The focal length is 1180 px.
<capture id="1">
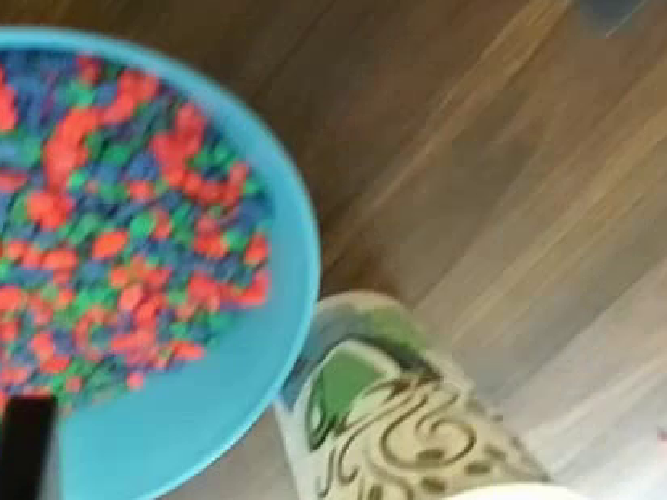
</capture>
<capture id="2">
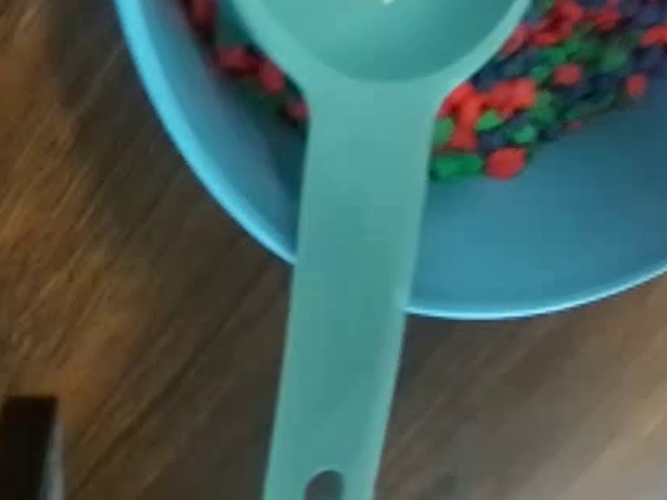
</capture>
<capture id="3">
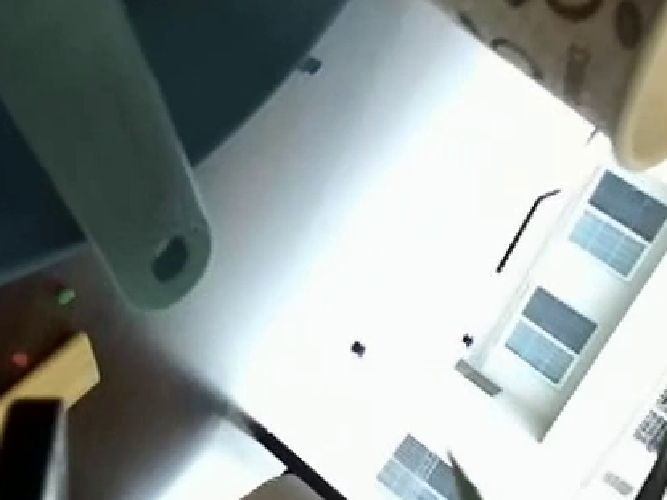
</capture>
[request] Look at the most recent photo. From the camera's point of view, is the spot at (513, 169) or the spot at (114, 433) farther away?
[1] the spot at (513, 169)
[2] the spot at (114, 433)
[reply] 1
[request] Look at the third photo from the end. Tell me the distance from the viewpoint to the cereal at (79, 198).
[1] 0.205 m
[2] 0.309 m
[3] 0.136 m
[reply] 2
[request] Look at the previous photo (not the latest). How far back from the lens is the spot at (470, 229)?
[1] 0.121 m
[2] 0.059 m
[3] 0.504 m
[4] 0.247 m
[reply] 4
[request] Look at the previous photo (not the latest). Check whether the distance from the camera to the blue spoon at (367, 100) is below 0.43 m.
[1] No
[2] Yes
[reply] 2
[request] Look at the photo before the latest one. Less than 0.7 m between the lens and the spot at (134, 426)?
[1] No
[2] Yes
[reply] 2
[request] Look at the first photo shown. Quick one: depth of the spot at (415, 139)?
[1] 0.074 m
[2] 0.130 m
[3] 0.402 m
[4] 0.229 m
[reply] 3
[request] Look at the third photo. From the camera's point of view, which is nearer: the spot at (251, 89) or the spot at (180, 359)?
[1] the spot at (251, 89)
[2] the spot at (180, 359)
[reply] 1
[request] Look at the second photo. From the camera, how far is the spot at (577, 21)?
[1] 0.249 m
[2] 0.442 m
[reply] 1
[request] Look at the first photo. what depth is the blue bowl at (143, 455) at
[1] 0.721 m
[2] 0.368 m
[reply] 2
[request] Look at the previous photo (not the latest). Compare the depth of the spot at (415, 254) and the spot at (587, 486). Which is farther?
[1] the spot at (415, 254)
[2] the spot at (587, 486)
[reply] 2
